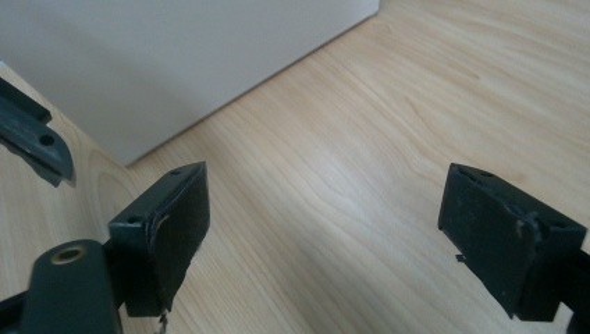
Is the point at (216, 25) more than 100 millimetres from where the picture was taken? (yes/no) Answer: Yes.
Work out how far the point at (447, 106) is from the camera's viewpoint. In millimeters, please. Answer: 232 millimetres.
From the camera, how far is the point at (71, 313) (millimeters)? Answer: 46 millimetres.
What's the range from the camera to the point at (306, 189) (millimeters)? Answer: 208 millimetres.
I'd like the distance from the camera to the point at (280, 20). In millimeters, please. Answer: 237 millimetres.
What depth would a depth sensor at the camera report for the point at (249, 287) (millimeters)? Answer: 178 millimetres.
